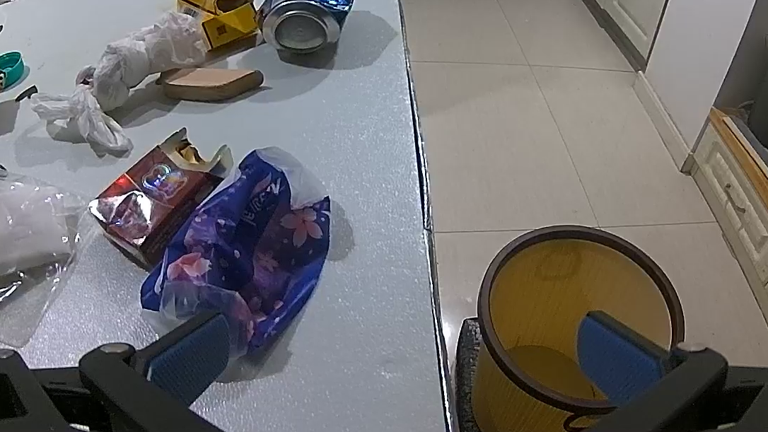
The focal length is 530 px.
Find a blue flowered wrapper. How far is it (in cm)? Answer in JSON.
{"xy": [249, 250], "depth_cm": 27.6}
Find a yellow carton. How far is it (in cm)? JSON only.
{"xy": [216, 16], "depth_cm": 44.7}
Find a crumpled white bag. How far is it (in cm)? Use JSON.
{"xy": [136, 62], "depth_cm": 37.6}
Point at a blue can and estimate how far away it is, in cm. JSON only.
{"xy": [308, 8], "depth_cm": 41.5}
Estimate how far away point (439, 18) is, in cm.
210.2
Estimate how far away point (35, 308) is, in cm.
25.9
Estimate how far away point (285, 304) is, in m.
0.273
